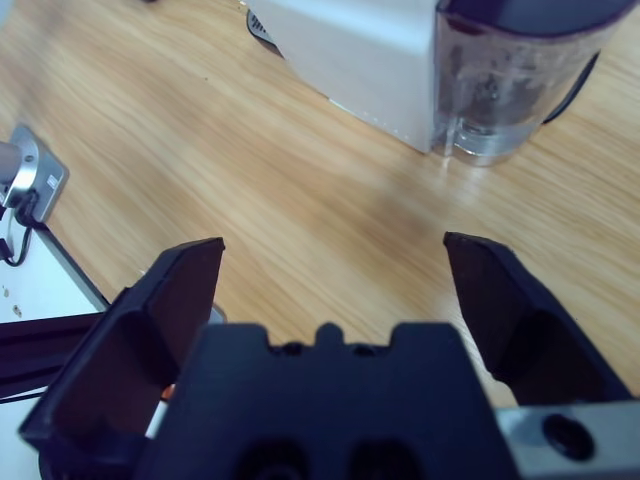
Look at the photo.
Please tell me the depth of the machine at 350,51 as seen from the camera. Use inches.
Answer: It's 7.9 inches away.
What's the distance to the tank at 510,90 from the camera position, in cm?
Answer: It's roughly 15.9 centimetres from the lens.
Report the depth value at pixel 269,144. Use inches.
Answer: Somewhere near 13.7 inches.
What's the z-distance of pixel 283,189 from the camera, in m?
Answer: About 0.339 metres from the camera.
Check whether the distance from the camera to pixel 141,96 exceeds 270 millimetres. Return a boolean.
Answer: true
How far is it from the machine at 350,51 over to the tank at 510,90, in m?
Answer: About 0.105 metres, straight-line.
